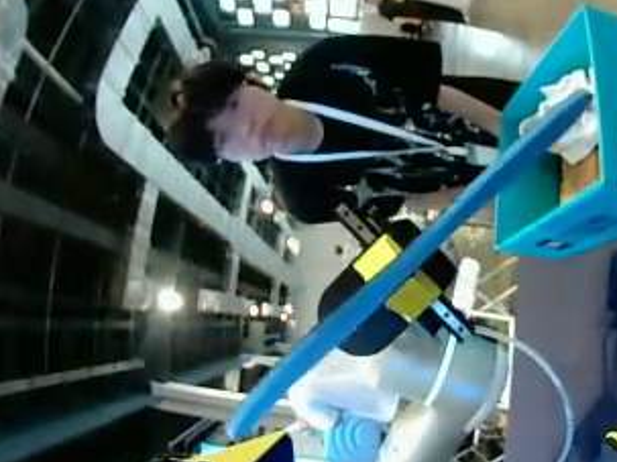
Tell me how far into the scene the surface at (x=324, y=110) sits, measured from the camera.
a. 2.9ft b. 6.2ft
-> a
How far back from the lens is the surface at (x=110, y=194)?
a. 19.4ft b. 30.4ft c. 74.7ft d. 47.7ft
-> a
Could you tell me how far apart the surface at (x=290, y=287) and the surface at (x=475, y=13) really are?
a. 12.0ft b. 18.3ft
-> b
